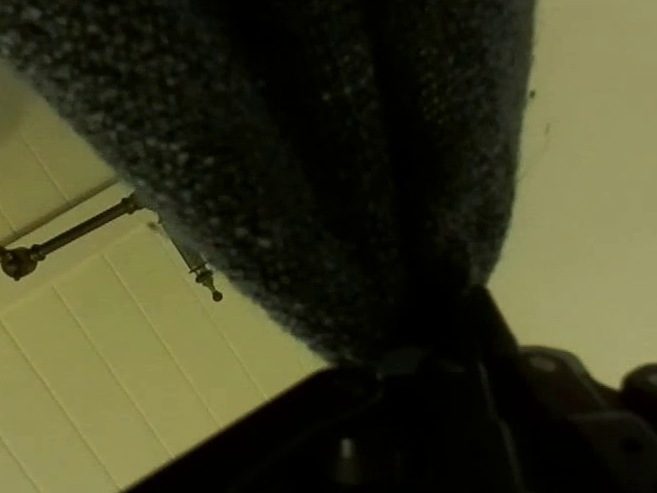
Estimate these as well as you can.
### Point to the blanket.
282,96

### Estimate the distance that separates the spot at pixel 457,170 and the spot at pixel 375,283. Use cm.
2.8 cm

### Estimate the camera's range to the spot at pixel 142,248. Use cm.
107.2 cm

